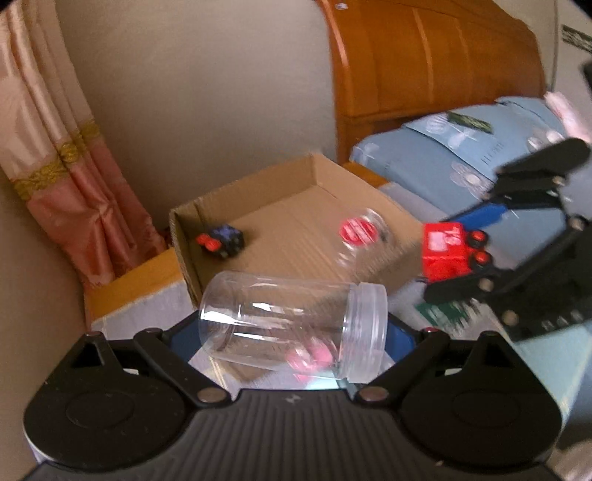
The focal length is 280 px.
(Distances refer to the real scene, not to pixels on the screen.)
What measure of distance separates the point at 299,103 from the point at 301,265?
0.734m

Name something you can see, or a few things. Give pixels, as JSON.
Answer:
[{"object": "clear jar", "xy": [292, 326]}]

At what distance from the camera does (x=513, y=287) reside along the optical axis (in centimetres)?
10.0

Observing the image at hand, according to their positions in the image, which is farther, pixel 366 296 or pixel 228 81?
pixel 228 81

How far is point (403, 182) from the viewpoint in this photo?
0.659 metres

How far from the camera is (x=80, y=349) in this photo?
7.0 centimetres

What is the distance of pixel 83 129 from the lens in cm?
44.5

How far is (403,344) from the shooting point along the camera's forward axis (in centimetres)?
10.3

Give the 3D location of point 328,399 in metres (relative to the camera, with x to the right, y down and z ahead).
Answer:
(0.008, 0.034, 0.055)

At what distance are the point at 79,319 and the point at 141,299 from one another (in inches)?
14.60

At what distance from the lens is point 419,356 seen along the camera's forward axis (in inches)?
2.85

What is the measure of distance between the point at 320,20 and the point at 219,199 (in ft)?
2.492

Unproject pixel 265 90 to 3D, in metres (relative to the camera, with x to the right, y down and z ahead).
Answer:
(-0.089, -0.512, 0.788)

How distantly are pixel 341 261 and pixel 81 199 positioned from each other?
537 mm

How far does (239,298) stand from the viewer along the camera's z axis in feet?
0.417

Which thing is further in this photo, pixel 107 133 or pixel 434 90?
pixel 434 90

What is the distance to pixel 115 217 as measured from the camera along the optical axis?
1.827 feet

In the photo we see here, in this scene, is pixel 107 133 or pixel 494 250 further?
pixel 107 133
